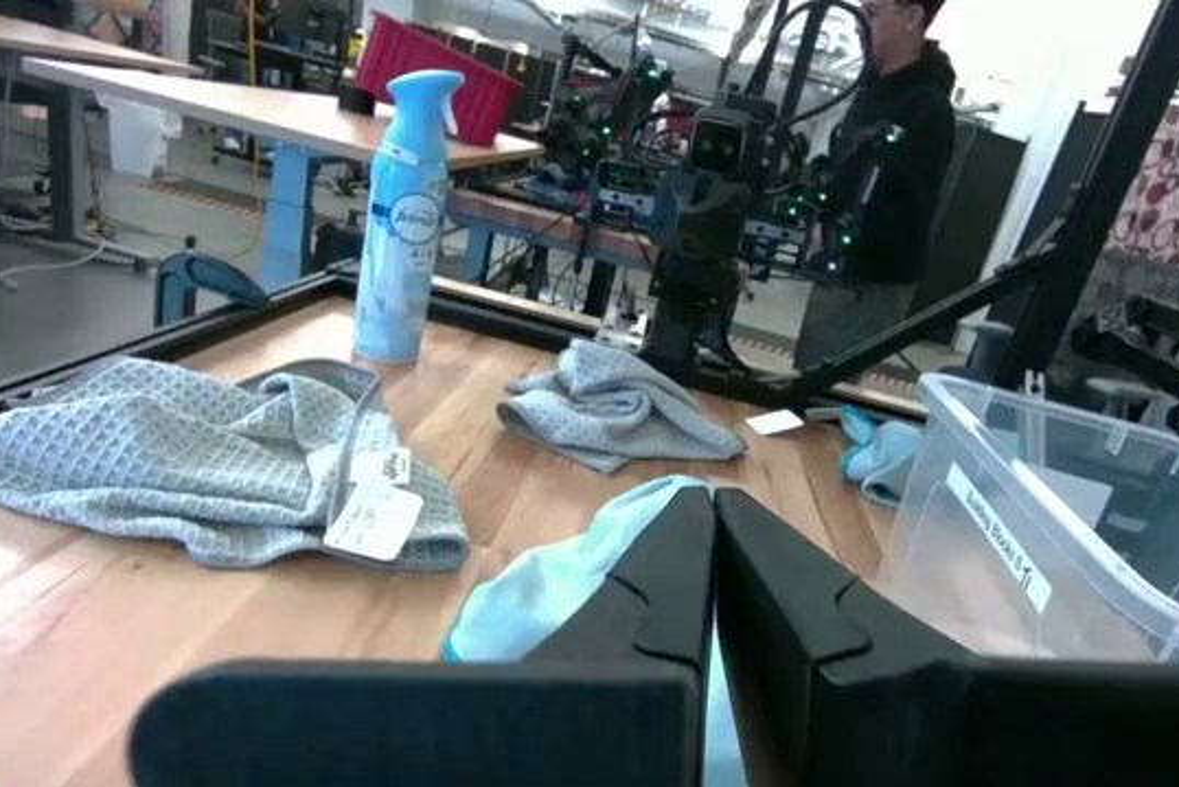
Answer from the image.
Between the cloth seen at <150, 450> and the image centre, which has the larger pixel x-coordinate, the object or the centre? The centre.
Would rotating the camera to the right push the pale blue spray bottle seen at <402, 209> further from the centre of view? Yes.
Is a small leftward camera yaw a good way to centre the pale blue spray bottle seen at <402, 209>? Yes.
